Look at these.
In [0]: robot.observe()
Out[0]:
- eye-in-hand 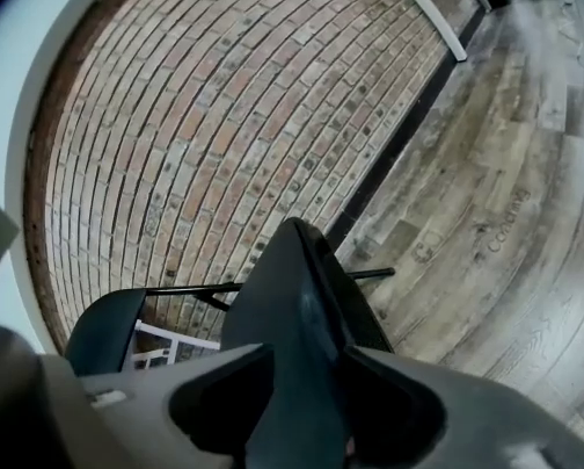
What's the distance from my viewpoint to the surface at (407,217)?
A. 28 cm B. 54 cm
B.
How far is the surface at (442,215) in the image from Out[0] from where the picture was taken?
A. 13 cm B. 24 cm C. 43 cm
C.
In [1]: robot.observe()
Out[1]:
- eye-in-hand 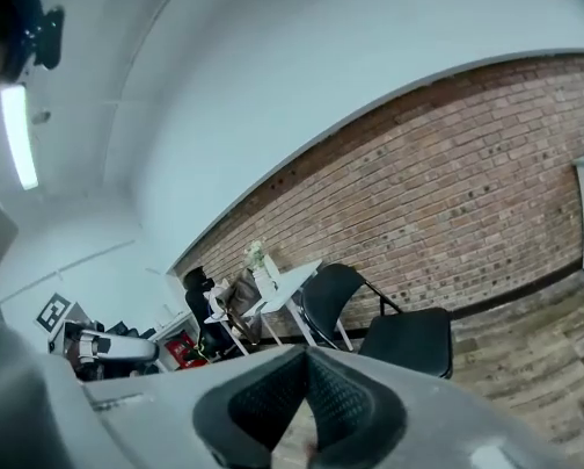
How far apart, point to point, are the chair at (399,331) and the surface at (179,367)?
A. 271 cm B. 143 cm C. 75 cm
A.
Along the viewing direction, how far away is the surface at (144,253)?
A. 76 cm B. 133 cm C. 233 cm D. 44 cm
C.
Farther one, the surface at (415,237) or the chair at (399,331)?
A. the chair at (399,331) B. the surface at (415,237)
B.
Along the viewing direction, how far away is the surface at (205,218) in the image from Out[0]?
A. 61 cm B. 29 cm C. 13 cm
A.
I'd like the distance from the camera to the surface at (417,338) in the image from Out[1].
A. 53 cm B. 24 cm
A.
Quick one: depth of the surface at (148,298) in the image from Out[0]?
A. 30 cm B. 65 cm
B.
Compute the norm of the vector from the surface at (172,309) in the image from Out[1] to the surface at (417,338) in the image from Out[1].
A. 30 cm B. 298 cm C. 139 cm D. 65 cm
B.
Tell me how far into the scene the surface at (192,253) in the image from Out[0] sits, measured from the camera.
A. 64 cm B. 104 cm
A.
